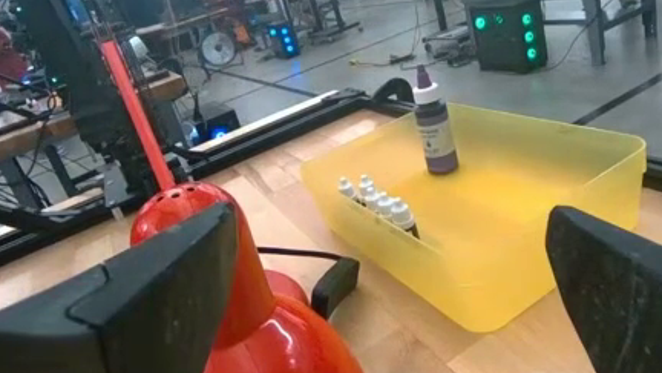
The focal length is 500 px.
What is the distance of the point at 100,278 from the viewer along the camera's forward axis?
0.071 meters

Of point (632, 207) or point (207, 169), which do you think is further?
point (207, 169)

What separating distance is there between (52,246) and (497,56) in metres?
3.203

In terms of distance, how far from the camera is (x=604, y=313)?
0.283 feet

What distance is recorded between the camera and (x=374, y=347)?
13.54 inches

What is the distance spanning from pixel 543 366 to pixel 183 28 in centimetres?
428.4

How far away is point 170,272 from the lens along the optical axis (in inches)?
2.98

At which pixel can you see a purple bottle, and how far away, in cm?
[434,131], 51.6 cm

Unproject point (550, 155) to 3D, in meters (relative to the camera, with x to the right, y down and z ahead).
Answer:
(0.191, -0.027, 0.422)

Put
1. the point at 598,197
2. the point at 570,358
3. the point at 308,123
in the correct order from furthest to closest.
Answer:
the point at 308,123 → the point at 598,197 → the point at 570,358

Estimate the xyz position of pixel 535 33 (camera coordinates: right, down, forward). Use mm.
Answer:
(1343, -1004, 3146)

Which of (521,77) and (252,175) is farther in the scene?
(521,77)

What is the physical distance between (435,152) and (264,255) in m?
0.208

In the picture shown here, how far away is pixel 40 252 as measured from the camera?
684mm

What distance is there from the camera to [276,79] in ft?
12.891

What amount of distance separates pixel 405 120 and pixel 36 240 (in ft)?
1.717

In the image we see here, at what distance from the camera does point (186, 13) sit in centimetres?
407.6

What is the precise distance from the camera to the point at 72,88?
2.040ft
